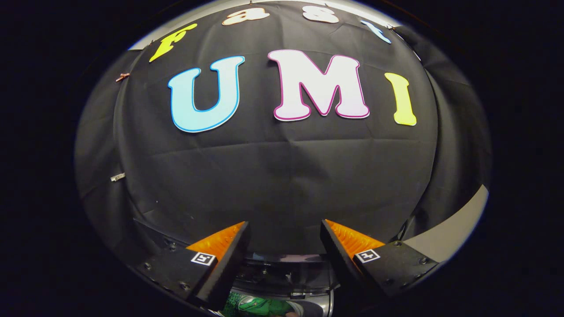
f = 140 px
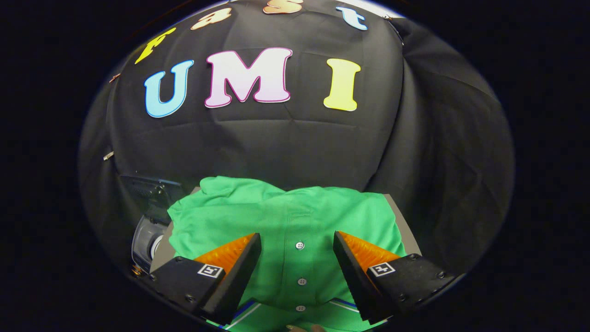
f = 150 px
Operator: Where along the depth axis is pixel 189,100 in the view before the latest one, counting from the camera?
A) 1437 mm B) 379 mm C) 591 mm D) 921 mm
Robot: B
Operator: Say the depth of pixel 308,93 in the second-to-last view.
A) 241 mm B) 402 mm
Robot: B
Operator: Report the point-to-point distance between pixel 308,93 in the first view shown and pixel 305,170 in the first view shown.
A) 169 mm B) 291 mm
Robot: B
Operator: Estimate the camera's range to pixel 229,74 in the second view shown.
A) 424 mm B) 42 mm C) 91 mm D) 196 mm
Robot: A
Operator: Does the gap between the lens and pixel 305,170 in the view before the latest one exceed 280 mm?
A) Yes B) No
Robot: A
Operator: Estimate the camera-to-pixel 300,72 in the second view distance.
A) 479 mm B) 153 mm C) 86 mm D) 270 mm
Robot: A
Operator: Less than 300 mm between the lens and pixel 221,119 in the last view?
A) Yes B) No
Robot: B
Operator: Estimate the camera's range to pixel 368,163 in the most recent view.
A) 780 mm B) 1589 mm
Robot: A
